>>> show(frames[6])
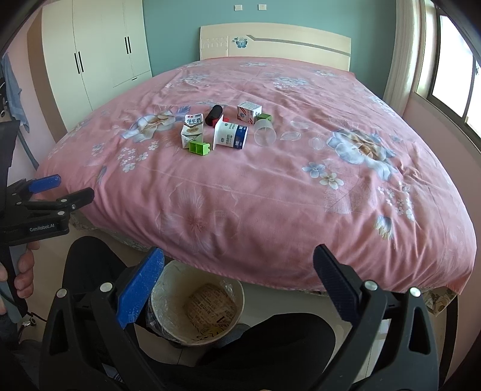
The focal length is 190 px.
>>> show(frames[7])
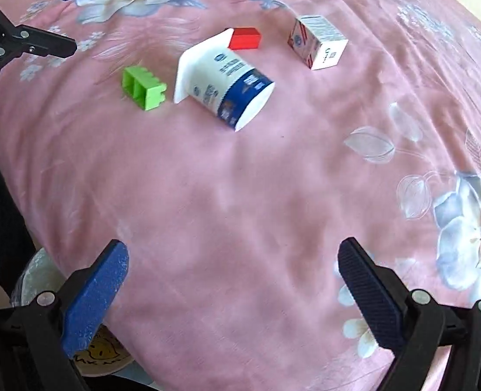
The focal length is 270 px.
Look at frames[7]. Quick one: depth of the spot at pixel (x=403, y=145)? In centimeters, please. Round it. 24 cm
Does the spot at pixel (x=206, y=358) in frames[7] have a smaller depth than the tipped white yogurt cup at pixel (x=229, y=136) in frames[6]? yes
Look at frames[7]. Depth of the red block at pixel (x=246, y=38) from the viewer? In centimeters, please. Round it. 26 cm
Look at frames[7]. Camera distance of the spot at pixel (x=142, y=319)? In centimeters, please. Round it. 16 cm
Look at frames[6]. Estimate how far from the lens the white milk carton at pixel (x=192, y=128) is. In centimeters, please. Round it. 39 cm
